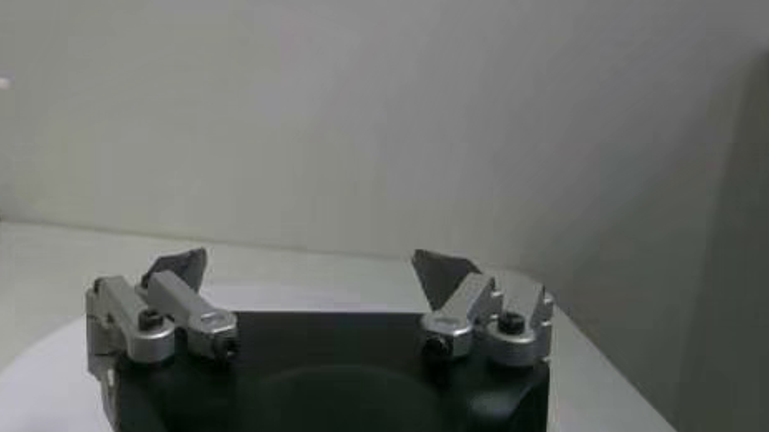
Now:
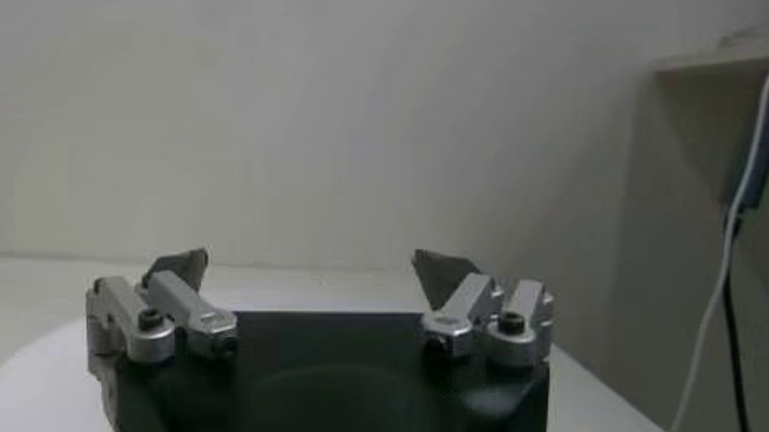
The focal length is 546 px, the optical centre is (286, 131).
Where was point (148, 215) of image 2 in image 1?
[187, 192]
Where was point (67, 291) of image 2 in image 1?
[100, 270]
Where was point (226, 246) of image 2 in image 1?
[265, 228]
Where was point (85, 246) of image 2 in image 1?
[125, 220]
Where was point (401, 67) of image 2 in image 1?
[461, 43]
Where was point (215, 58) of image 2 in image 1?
[257, 31]
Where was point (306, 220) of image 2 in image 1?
[350, 204]
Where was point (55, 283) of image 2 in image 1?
[90, 259]
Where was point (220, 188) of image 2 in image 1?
[260, 168]
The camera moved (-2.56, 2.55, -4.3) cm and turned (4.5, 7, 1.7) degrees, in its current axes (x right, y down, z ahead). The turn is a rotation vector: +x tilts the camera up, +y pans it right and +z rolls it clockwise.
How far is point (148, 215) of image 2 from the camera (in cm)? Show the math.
Same point in image 1: (187, 192)
Lens distortion: small
With the camera's turn undone = (187, 192) rotated by (-4.5, -7, -1.7) degrees = (117, 243)
Disparity in x = 117 - 148 = -31 px
Pixels from centre = 117 - 286 = -169 px
Depth = (focal length · move right - pixels from centre · move ahead) / disparity = (546 · (-2.56) - (-169) · (-4.3)) / (-31) = (-1397.76 - 726.7) / (-31) = -2124.46 / (-31) = 68.5 cm
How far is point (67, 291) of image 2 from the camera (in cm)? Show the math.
Same point in image 1: (100, 270)
Lens distortion: small
With the camera's turn undone = (100, 270) rotated by (-4.5, -7, -1.7) degrees = (21, 332)
Disparity in x = 21 - 67 = -46 px
Pixels from centre = 21 - 286 = -265 px
Depth = (focal length · move right - pixels from centre · move ahead) / disparity = (546 · (-2.56) - (-265) · (-4.3)) / (-46) = (-1397.76 - 1139.5) / (-46) = -2537.26 / (-46) = 55.2 cm
